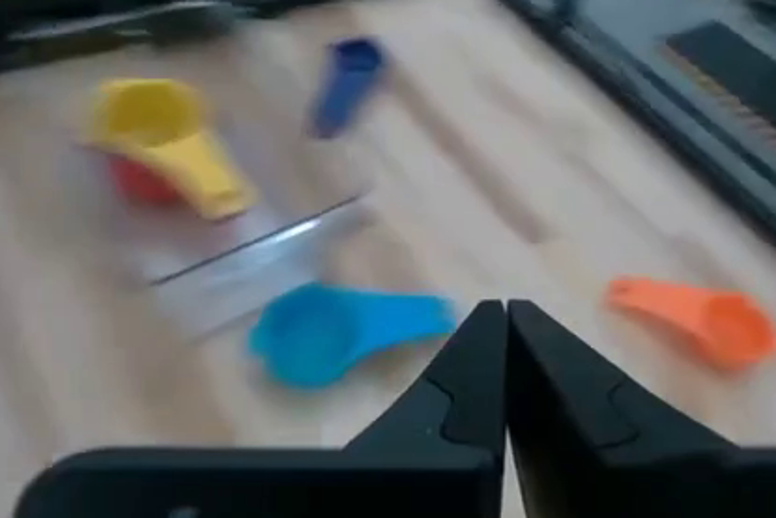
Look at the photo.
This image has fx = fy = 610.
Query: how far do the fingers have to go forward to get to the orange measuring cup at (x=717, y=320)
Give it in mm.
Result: I'd say 337 mm.
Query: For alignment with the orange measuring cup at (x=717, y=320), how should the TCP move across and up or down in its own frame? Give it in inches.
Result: Move the gripper 8.1 in right and 7.5 in down.
